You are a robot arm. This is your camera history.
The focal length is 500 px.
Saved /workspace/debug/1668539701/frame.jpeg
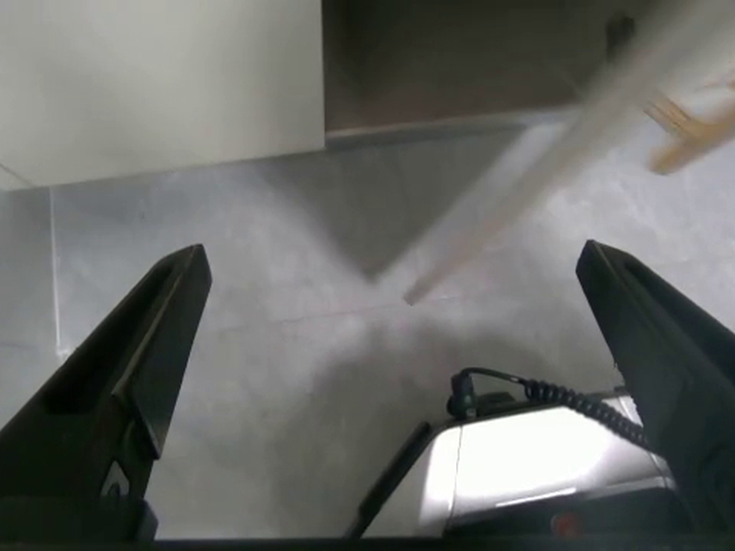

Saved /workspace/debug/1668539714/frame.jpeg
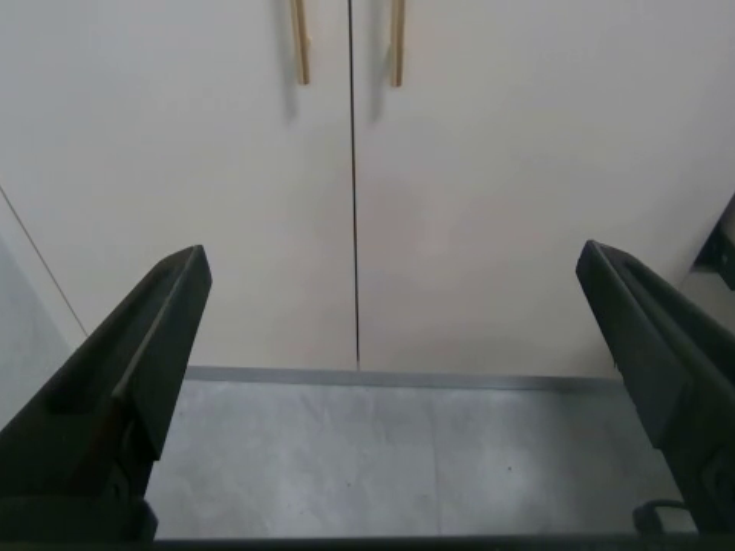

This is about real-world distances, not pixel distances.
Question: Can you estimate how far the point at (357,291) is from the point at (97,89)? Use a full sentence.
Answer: Between the point at (97,89) and the point at (357,291), the distance is 358 mm.

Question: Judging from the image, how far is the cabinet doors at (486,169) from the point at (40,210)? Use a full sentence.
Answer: From the cabinet doors at (486,169) to the point at (40,210) it is 505 mm.

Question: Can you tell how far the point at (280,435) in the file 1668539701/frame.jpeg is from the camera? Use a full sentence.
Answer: The point at (280,435) in the file 1668539701/frame.jpeg is at a depth of 720 mm.

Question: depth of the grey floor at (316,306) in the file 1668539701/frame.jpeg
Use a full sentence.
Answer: Seen from the camera, the grey floor at (316,306) in the file 1668539701/frame.jpeg lies at a depth of 764 mm.

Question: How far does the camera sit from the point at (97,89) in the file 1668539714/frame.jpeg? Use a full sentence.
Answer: The point at (97,89) in the file 1668539714/frame.jpeg lies at roughly 468 mm from the camera.

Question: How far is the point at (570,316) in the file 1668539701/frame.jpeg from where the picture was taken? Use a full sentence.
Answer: The range from the camera to the point at (570,316) in the file 1668539701/frame.jpeg is 782 mm.

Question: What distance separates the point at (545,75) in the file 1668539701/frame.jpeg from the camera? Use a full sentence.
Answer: Along the camera's viewing axis, the point at (545,75) in the file 1668539701/frame.jpeg is 735 mm out.

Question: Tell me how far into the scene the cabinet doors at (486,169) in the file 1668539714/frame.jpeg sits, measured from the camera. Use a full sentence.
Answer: Seen from the camera, the cabinet doors at (486,169) in the file 1668539714/frame.jpeg lies at a depth of 513 mm.

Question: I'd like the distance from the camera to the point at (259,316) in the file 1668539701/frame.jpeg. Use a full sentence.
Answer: The camera sees the point at (259,316) in the file 1668539701/frame.jpeg at a depth of 755 mm.

